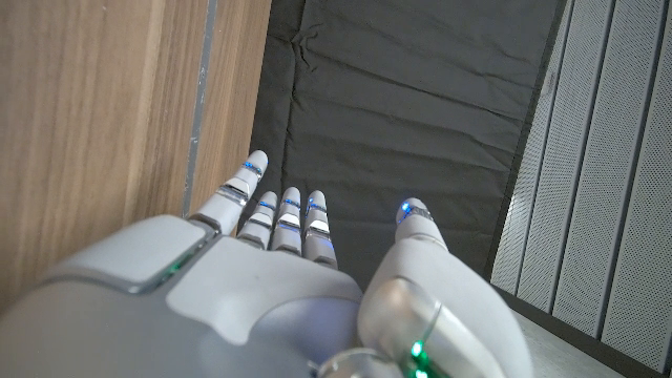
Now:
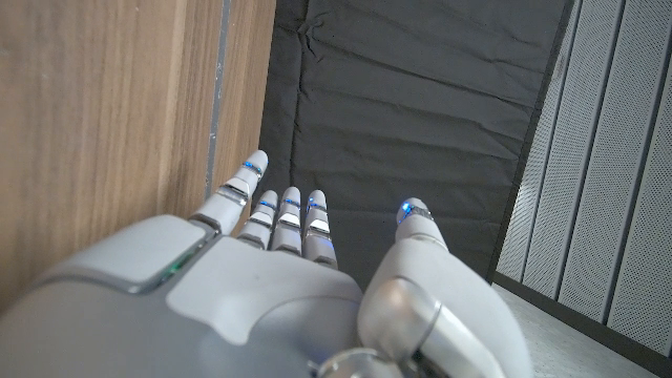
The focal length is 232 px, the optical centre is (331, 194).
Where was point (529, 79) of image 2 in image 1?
[519, 93]
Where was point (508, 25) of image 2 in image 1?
[498, 41]
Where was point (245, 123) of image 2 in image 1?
[233, 129]
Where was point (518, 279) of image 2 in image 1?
[512, 292]
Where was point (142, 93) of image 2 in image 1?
[109, 93]
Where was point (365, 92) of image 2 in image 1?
[358, 102]
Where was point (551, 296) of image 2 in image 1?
[546, 310]
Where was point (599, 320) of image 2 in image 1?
[593, 335]
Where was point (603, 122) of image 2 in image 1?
[592, 137]
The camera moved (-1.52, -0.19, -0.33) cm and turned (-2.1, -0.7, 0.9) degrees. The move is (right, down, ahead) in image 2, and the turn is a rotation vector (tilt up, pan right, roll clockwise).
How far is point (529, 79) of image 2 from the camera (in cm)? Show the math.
Same point in image 1: (519, 93)
Lens distortion: small, but non-square pixels can throw off triangulation
Depth ≈ 72.9 cm
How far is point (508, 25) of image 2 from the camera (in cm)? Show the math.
Same point in image 1: (498, 41)
Lens distortion: small, but non-square pixels can throw off triangulation
Depth ≈ 69.2 cm
